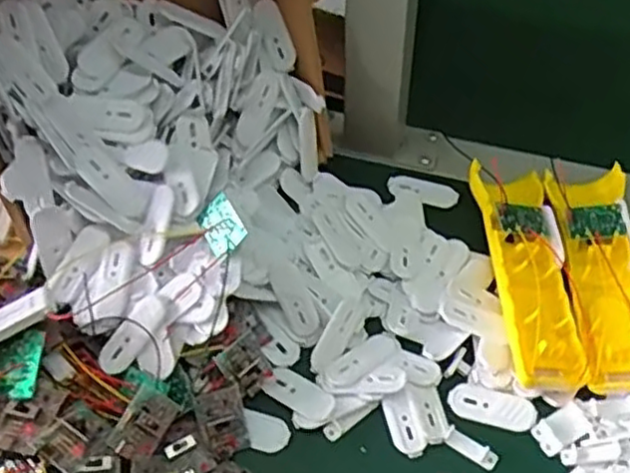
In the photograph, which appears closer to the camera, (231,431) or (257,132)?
(231,431)

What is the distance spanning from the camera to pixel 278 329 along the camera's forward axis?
43.7 cm

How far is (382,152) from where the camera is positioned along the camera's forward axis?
519 mm

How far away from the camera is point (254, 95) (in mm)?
447

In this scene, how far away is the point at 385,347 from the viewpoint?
432 mm

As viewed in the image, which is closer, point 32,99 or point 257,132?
point 32,99

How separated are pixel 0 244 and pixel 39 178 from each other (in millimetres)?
82

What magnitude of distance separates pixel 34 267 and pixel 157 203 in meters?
0.08

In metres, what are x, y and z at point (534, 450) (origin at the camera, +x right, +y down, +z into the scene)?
(0.124, 0.121, 0.401)

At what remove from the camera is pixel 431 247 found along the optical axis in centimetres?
46.4

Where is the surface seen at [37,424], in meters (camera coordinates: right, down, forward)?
(-0.137, 0.093, 0.364)

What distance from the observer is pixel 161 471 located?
1.272 ft

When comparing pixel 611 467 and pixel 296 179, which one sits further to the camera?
pixel 296 179

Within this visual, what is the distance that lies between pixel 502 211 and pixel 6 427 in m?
0.31

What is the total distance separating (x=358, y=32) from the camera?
1.448 ft

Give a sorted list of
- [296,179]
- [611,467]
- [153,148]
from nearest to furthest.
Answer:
[611,467], [153,148], [296,179]

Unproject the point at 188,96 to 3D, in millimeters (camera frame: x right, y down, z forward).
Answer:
(-75, -84, 436)

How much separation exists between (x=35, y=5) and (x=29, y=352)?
188mm

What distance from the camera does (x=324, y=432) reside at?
407 millimetres

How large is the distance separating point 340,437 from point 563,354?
13.6cm

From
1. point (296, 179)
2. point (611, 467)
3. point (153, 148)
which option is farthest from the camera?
point (296, 179)

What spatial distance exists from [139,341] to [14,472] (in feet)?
0.28

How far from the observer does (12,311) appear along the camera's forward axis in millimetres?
386
